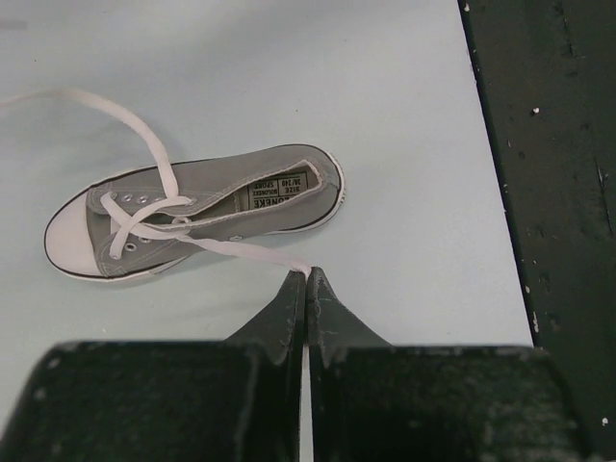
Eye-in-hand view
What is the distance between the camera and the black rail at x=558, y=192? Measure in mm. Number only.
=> 266
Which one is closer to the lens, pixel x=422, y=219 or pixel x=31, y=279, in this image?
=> pixel x=422, y=219
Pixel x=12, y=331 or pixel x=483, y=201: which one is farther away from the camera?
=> pixel x=12, y=331
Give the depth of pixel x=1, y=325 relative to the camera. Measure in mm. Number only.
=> 361
